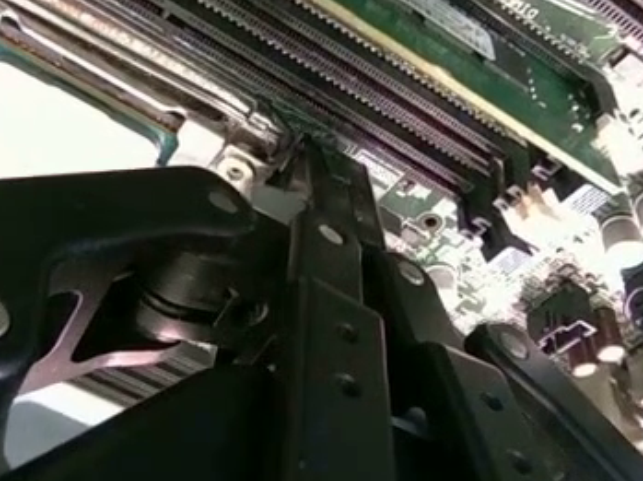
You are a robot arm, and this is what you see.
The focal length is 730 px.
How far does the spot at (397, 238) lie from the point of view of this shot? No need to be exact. About 17 cm
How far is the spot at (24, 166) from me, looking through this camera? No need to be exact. About 16 cm
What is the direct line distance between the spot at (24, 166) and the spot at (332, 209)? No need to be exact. About 7 cm
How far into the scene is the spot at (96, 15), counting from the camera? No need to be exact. About 14 cm
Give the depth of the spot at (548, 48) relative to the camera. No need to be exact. About 14 cm
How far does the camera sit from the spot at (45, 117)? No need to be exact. About 15 cm
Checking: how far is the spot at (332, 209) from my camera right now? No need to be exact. About 13 cm
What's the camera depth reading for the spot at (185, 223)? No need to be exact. About 11 cm
